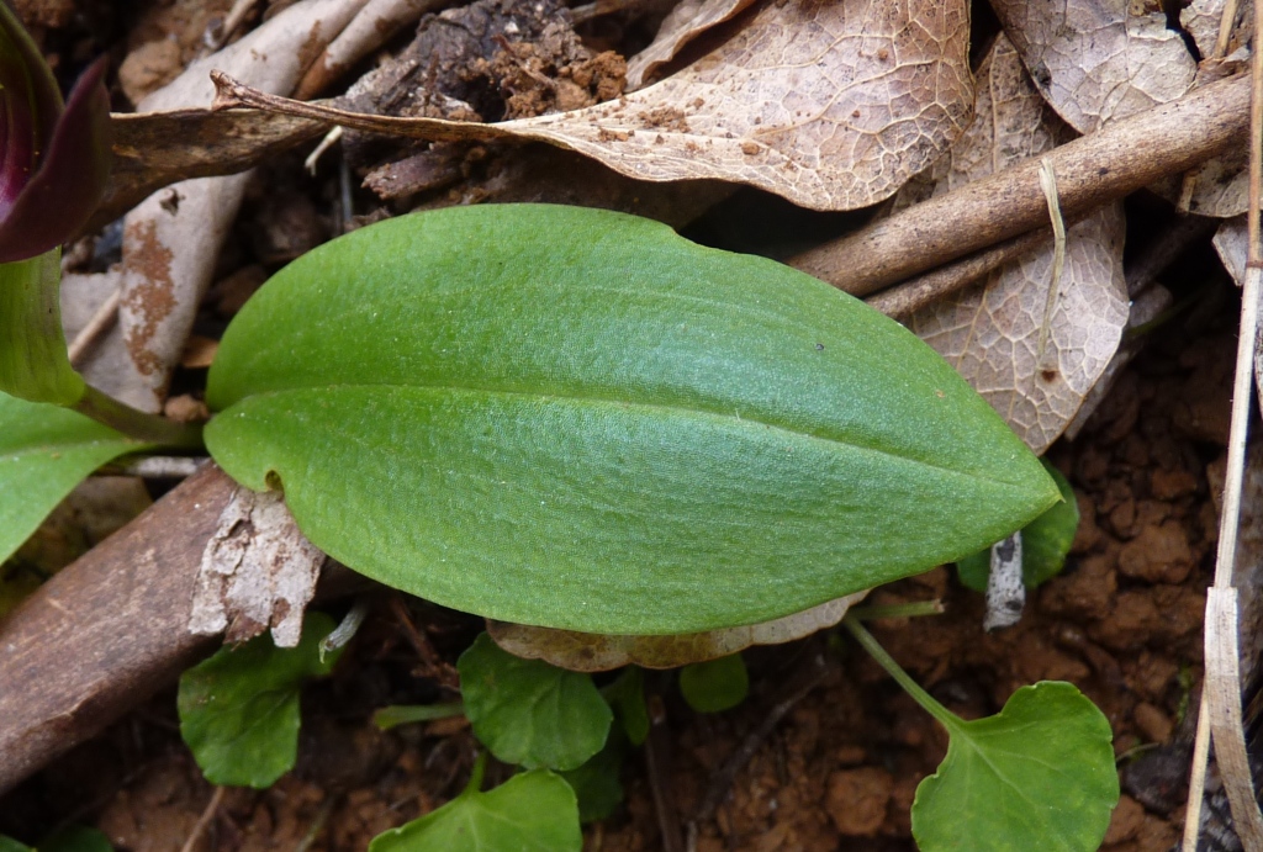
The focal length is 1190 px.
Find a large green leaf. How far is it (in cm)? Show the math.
Position in the image: (603, 427)
Endpoints: (212, 370), (1052, 483)
Span in the image = sqrt((1052 - 212)**2 + (483 - 370)**2) = 848 px
True span ~ 6.1 cm
Depth = focal length * true span / span in the image = 1190 * 6.1 / 848 = 8.6 cm
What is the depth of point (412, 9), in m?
0.107
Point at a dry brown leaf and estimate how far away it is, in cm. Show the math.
Position in the image: (1021, 282)
Endpoints: (1003, 41), (1045, 445)
Span in the image = sqrt((1045 - 1003)**2 + (445 - 41)**2) = 406 px
True span ~ 3.3 cm
Depth = focal length * true span / span in the image = 1190 * 3.3 / 406 = 9.7 cm
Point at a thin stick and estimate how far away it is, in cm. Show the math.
Position in the image: (1020, 190)
Endpoints: (817, 276), (1248, 99)
Span in the image = sqrt((1248 - 817)**2 + (276 - 99)**2) = 466 px
True span ~ 3.7 cm
Depth = focal length * true span / span in the image = 1190 * 3.7 / 466 = 9.4 cm
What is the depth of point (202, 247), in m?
0.112
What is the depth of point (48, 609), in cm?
9.9
